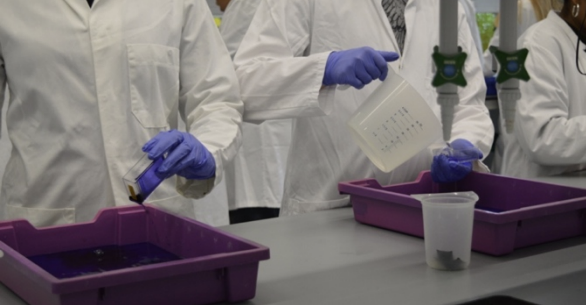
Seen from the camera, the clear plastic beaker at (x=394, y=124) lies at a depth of eight feet.
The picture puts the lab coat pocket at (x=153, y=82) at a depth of eight feet.
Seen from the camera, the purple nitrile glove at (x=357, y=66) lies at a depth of eight feet.
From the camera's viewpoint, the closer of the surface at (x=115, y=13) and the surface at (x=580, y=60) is the surface at (x=115, y=13).
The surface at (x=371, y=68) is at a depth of eight feet.
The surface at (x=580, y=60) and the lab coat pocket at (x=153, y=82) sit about four feet from each other.
